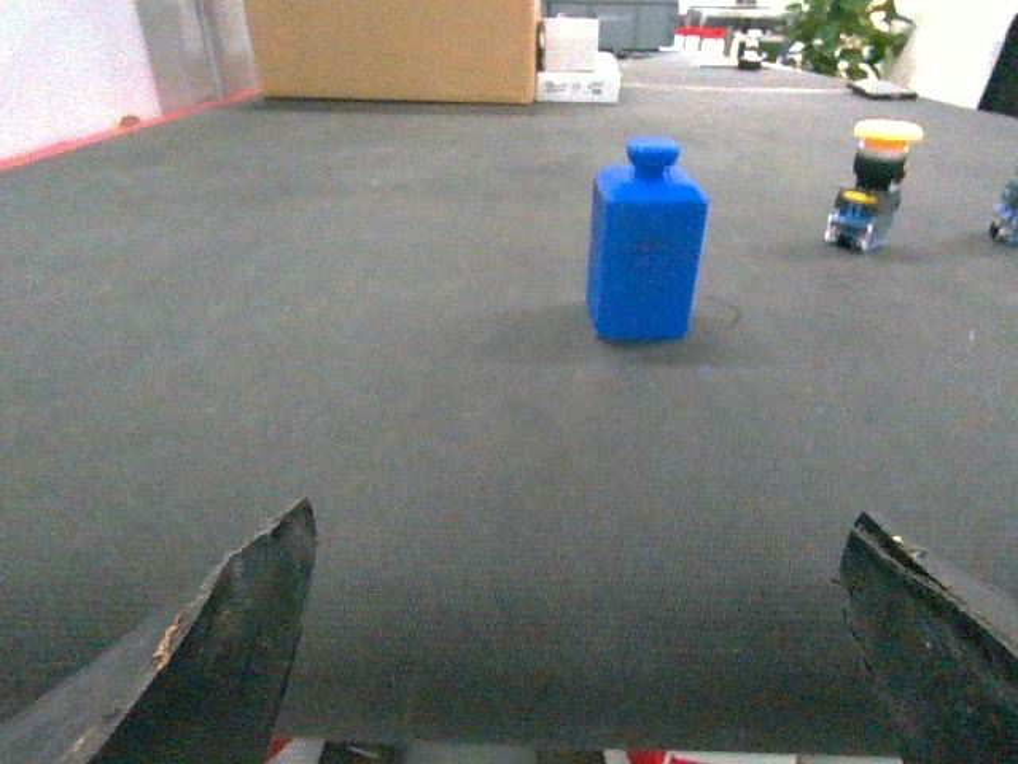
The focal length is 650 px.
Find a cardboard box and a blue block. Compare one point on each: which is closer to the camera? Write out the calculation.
Cardboard box: pixel (595, 86), depth ≈ 109.0 cm
Blue block: pixel (648, 215), depth ≈ 28.9 cm
Compare the depths: 28.9 < 109.0
Answer: blue block
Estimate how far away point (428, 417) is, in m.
0.27
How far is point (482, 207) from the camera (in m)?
0.53
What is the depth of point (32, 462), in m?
0.24
